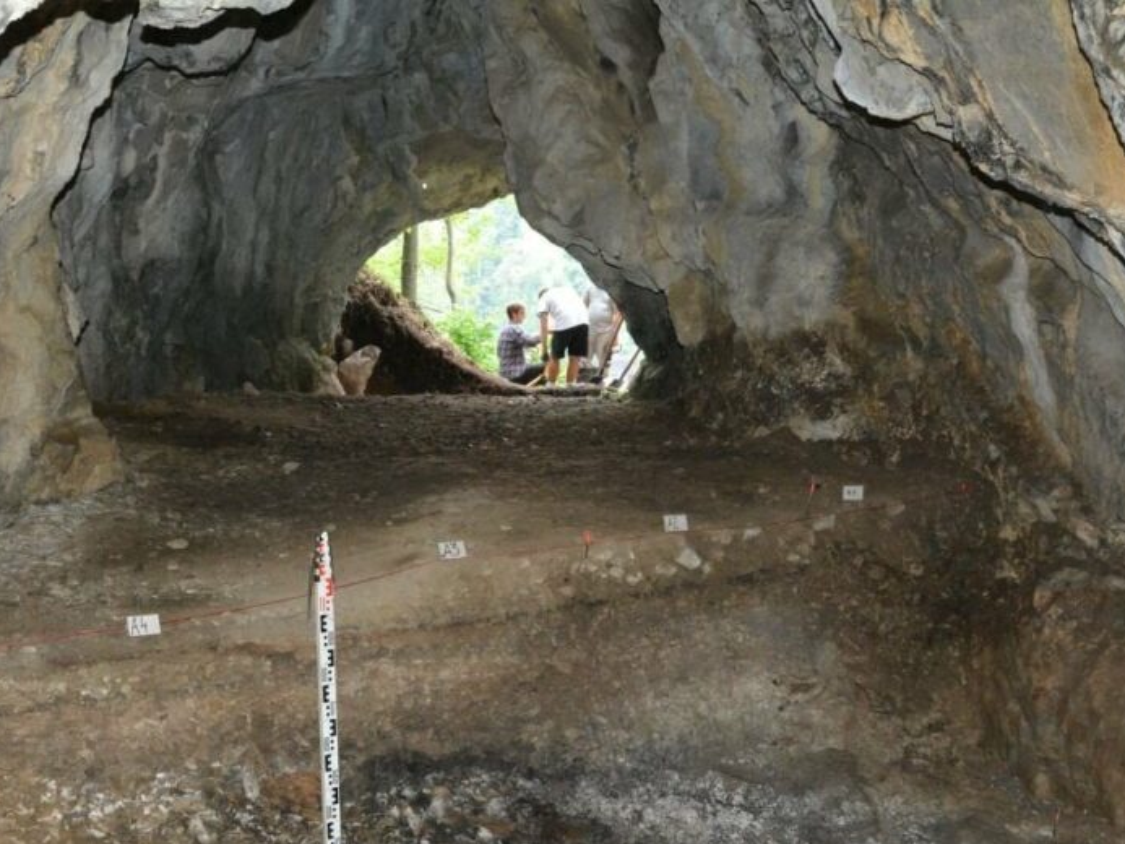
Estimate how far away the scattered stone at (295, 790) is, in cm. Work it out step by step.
Edge pixels: (262, 792), (321, 793)
Real span ≈ 27.4 cm
Span in the image = √((321 − 262)² + (793 − 792)²) = 59 px
Focal length ≈ 1540 px
Distance = focal length × real span / span in the image = 1540 × 27.4 / 59 = 715.2 cm
